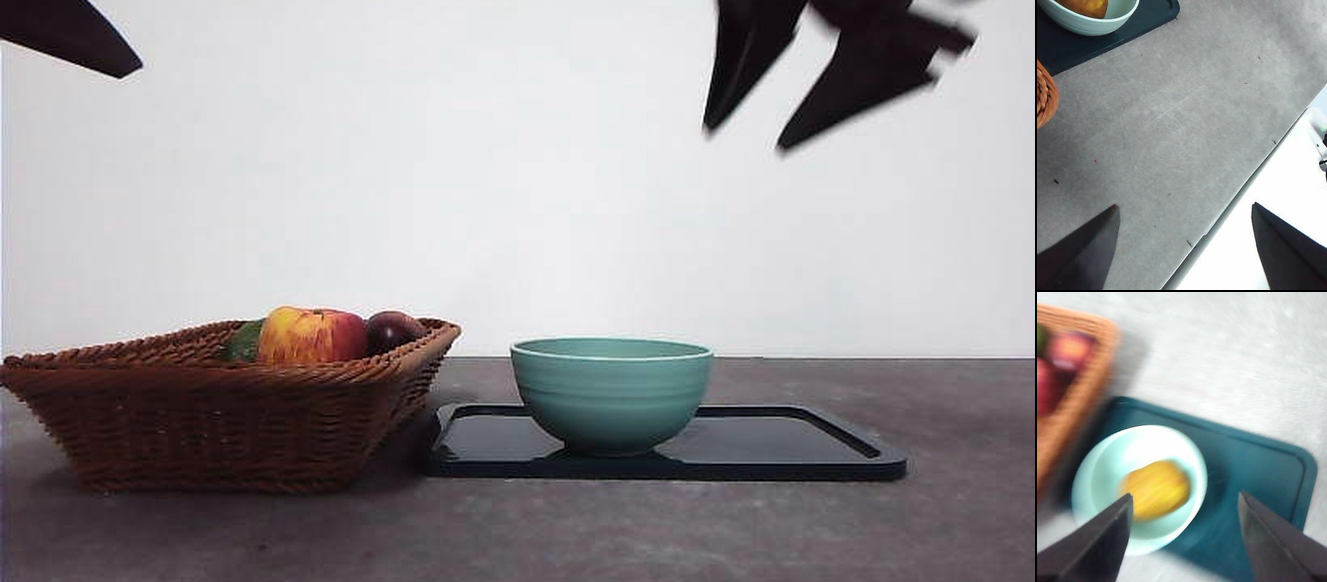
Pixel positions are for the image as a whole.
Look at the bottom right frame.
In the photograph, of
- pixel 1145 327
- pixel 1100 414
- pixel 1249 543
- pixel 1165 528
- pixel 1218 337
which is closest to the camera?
pixel 1249 543

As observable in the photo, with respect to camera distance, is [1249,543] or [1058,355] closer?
[1249,543]

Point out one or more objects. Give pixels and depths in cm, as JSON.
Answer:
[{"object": "golden-brown oval fruit", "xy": [1155, 489], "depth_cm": 26.0}, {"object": "bowl", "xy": [1104, 473], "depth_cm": 28.5}]

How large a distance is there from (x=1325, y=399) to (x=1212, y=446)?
146 millimetres

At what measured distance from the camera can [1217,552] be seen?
0.897ft

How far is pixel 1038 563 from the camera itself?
7.2cm

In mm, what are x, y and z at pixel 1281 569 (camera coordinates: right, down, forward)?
(29, 38, 80)

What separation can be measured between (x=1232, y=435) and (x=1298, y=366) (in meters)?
0.13

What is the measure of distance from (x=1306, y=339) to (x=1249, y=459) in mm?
184

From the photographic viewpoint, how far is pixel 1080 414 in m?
0.34

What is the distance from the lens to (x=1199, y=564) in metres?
0.27

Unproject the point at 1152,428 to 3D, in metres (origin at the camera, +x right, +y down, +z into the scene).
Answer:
(-0.031, -0.009, 0.284)

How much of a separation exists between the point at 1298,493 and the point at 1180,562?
14.0cm

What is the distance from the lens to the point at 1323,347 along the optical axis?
35.0 cm

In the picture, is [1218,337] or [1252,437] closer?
[1252,437]

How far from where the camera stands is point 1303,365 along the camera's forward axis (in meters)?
0.34

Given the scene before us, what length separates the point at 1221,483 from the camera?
300 millimetres

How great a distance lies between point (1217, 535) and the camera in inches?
11.00
